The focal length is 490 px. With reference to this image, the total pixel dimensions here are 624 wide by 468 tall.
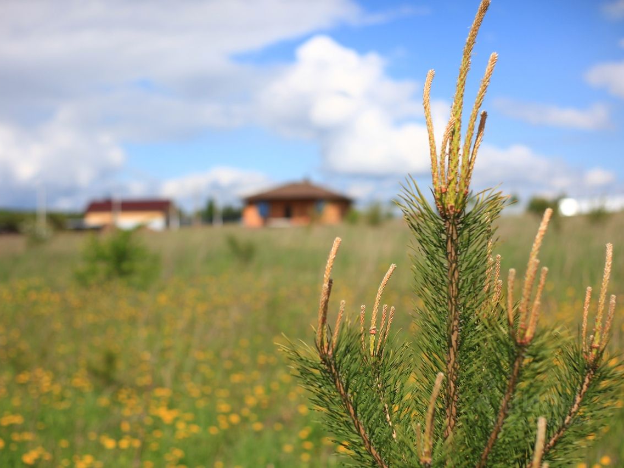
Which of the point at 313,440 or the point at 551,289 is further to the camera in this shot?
the point at 551,289

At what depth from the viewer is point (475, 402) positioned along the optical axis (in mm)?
914

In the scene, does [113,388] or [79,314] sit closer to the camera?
[113,388]

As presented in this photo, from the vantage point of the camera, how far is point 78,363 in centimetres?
515

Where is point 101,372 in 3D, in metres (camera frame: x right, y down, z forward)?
(-1.95, 1.29, 4.50)

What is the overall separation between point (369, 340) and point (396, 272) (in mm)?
7463

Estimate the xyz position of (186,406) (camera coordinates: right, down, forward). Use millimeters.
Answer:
(-1070, 1474, 4147)

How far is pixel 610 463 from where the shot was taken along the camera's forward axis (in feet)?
8.68

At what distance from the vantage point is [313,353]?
911 mm

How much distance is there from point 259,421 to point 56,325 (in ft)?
11.9

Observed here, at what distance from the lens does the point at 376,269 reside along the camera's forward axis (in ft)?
29.0

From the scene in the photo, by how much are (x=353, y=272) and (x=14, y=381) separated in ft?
17.7

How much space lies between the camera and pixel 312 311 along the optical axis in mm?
6758

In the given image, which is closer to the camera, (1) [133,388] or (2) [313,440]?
(2) [313,440]

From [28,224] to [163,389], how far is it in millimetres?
14411

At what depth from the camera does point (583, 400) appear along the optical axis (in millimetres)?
915

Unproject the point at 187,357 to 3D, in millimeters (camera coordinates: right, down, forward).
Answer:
(-1365, 1359, 5313)

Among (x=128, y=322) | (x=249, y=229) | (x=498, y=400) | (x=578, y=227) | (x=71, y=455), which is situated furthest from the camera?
(x=249, y=229)

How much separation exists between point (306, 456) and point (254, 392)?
52.5 inches

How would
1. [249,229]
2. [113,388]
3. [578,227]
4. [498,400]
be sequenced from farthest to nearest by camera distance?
1. [249,229]
2. [578,227]
3. [113,388]
4. [498,400]

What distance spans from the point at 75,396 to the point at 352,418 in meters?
4.25

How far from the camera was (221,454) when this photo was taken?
3461 mm

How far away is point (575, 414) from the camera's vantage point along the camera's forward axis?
0.91m
